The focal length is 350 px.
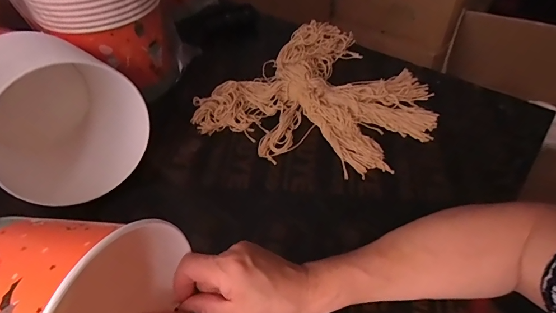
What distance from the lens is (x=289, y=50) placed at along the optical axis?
23.74 inches

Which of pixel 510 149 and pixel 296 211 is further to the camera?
pixel 510 149

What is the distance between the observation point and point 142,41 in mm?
506

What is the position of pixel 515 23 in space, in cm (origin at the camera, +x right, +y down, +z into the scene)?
(63.7, -35.5, 96.3)

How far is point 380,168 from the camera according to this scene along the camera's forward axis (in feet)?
1.476

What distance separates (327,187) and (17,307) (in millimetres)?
326

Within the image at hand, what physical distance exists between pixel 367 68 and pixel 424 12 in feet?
2.375

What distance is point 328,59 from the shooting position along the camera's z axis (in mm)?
610

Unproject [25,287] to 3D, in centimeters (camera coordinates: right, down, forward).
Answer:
(-14.8, 7.7, 20.4)

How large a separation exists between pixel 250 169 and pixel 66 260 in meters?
0.271

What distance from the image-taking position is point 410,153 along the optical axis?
0.472 metres

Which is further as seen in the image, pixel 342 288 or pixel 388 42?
pixel 388 42

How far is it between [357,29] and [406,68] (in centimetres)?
95.1

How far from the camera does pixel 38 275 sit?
0.682ft

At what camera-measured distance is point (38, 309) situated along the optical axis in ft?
0.626

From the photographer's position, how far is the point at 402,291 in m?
0.308

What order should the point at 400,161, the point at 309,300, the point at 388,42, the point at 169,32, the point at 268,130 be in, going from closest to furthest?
the point at 309,300 → the point at 400,161 → the point at 268,130 → the point at 169,32 → the point at 388,42

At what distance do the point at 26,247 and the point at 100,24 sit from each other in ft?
1.070

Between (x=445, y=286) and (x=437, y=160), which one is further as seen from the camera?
(x=437, y=160)

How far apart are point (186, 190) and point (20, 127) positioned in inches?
8.82

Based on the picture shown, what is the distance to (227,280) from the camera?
0.926ft

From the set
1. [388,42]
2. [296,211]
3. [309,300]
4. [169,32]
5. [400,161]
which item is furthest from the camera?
[388,42]

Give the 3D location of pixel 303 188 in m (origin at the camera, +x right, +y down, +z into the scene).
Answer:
(0.033, 0.041, 0.440)
